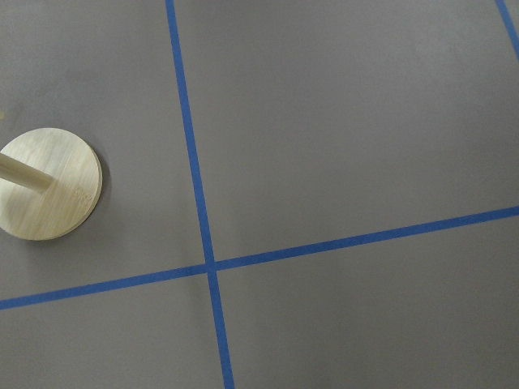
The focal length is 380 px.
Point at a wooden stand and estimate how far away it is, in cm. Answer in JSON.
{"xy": [51, 173], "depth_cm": 39.1}
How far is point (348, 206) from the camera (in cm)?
40.4
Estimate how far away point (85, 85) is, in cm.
41.3
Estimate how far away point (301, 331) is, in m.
0.388
